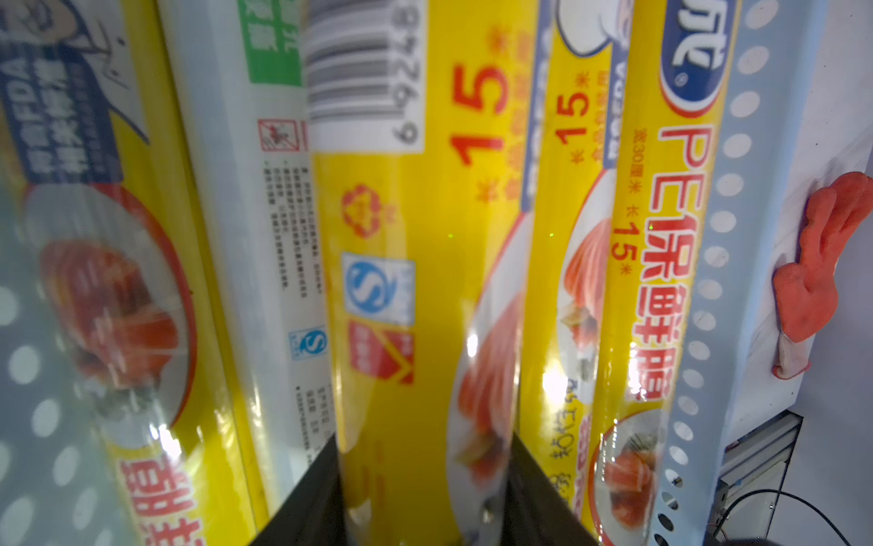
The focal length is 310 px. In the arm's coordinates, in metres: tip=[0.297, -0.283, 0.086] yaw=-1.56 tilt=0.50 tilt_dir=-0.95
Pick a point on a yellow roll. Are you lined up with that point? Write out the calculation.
Yellow roll: at (416, 284)
Spot straight below the gripper: (430, 443)
Offset right in the picture ≈ -0.014 m
Offset up in the picture ≈ 0.055 m
Picture right, in the arm's axes = (cos(yaw), sin(yaw)) = (cos(-1.56), sin(-1.56)) = (0.011, -1.000)
Picture up, in the arm's axes = (-sin(yaw), cos(yaw)) = (1.000, 0.011)
Move = offset right · picture right + offset up · picture up = -0.014 · (0.011, -1.000) + 0.055 · (1.000, 0.011) = (0.055, 0.015) m
New position = tip + move = (0.297, -0.283) + (0.055, 0.015) = (0.352, -0.268) m
Length of the move = √(0.055² + 0.015²) = 0.057 m
Lined up (within 0.02 m)? 0.057 ≥ 0.02, so no
